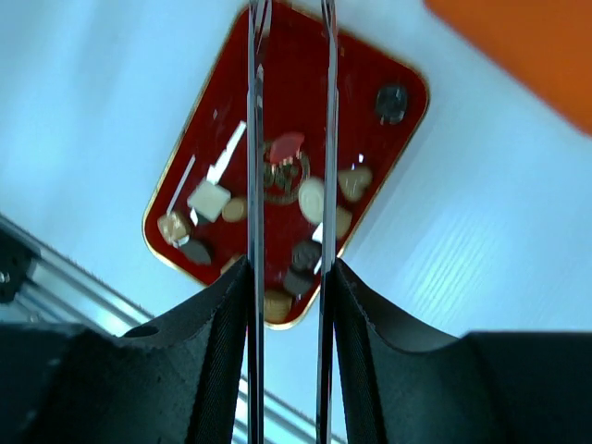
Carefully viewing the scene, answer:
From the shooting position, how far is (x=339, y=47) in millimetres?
285

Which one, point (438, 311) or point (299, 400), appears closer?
point (438, 311)

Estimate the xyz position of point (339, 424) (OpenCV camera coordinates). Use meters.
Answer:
(0.039, 0.186, 0.331)

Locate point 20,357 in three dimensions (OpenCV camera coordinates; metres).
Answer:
(-0.025, 0.012, 0.033)

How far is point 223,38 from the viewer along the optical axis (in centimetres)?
30.6

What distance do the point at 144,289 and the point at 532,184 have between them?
352mm

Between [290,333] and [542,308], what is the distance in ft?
0.68

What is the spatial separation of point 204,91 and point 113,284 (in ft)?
0.69

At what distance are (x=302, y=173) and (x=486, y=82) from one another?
156 millimetres

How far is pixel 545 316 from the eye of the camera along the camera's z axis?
283 mm

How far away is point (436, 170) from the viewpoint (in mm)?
286

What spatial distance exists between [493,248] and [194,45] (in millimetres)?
301

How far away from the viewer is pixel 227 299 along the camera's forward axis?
0.317 ft

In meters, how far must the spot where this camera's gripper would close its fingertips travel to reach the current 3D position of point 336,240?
0.15

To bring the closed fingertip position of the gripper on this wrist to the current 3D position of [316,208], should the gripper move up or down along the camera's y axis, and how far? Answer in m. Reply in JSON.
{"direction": "up", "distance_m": 0.029}

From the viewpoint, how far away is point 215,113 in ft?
1.02

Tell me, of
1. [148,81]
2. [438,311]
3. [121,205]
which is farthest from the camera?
[121,205]

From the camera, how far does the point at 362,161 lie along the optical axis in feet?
0.97

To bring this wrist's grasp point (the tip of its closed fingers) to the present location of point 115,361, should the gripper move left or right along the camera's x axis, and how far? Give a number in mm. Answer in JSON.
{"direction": "left", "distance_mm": 18}

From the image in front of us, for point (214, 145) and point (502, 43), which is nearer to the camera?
point (502, 43)

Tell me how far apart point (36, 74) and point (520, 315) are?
0.49 meters

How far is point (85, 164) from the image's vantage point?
0.35 metres

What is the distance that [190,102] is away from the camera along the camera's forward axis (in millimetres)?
320

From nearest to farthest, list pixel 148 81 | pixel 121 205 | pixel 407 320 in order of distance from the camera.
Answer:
pixel 407 320 < pixel 148 81 < pixel 121 205

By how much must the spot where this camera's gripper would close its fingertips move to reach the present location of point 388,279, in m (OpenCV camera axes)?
(0.080, 0.031, 0.156)

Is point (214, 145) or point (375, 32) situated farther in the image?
point (214, 145)

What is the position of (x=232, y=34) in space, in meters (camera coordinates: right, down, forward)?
(-0.054, -0.156, 0.300)
